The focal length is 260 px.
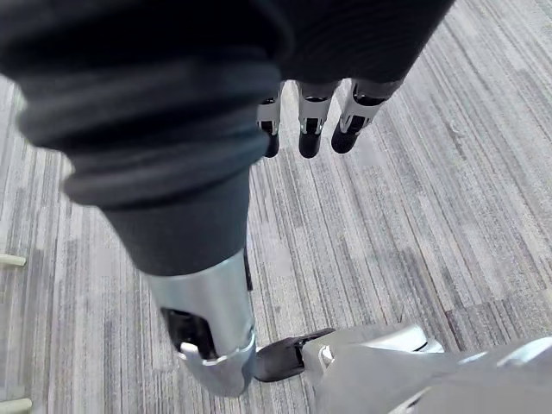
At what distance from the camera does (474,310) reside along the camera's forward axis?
0.52m

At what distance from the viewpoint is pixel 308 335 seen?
54.9cm

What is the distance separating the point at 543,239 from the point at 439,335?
1.027ft

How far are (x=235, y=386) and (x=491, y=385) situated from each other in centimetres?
10.3

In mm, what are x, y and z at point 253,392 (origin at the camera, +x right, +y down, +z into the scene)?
(-31, 353, 529)

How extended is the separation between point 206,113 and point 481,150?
803 mm

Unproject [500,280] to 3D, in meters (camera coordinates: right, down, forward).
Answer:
(0.480, 0.131, 0.535)

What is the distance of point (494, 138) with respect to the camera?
2.092ft

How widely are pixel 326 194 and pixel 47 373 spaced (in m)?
0.77

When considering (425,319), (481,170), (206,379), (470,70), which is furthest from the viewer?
(470,70)

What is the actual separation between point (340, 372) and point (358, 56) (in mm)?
176

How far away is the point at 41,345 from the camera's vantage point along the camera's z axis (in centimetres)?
60.9

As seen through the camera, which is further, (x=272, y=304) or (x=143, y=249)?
(x=272, y=304)

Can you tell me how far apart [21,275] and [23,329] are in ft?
0.47

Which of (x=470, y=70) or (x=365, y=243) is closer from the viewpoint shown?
(x=365, y=243)

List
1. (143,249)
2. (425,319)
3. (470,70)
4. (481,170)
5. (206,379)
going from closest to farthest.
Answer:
(143,249)
(206,379)
(425,319)
(481,170)
(470,70)

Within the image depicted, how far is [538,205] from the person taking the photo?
57.2cm

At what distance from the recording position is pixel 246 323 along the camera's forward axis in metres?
0.07

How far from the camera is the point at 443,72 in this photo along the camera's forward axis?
72.2 cm

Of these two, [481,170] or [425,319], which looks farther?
[481,170]

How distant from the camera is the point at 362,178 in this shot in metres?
0.65

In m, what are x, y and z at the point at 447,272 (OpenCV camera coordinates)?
(0.381, 0.118, 0.556)

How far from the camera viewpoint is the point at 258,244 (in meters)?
0.63
